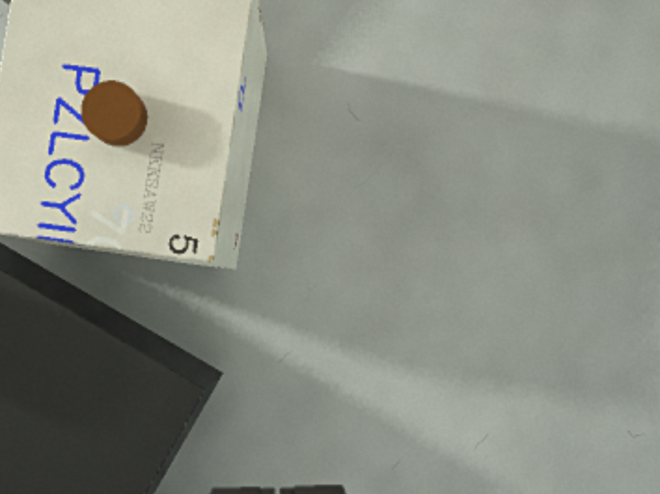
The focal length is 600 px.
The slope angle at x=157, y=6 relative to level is 0°.
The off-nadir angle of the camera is 5°.
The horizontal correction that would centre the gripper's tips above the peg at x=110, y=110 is 4.2 inches.
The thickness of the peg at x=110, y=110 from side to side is 0.7 inches.
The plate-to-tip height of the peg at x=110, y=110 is 0.3 inches.
